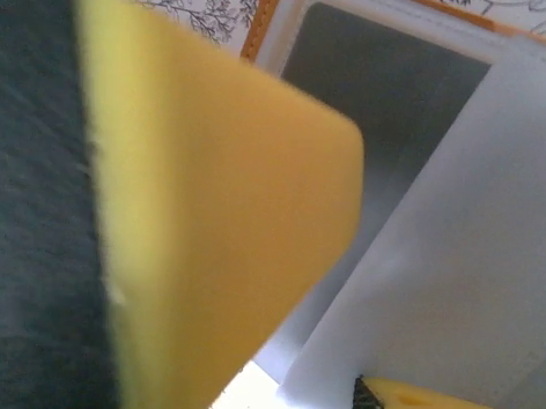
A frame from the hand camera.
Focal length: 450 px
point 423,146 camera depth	10.4cm
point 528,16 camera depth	9.1cm
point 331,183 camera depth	5.5cm
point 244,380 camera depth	14.1cm
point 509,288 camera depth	9.1cm
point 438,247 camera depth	9.9cm
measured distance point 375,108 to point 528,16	3.4cm
